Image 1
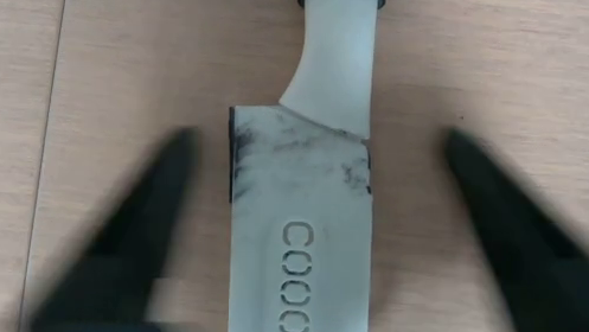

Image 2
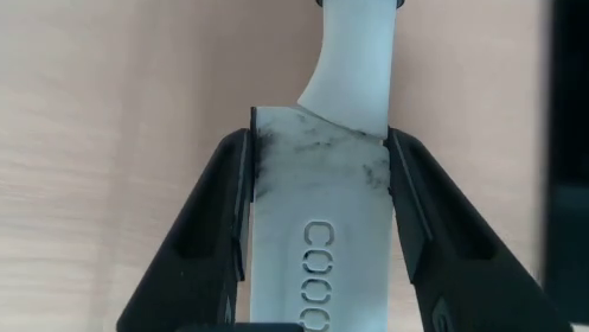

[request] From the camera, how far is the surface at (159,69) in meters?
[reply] Roughly 0.196 m
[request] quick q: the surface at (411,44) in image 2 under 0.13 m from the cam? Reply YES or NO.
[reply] NO
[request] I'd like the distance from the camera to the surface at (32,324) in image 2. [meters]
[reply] Roughly 0.180 m
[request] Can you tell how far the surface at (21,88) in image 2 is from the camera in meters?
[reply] Roughly 0.195 m
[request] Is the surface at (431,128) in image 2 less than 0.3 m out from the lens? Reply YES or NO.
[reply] YES
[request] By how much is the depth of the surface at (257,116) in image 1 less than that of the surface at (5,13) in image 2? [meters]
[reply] 0.078 m
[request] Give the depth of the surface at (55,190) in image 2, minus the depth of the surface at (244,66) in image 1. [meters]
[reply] 0.052 m
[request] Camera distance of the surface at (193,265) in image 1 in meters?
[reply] Roughly 0.132 m
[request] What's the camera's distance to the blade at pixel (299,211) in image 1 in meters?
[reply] Roughly 0.120 m
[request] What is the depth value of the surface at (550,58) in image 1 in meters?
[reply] Roughly 0.137 m
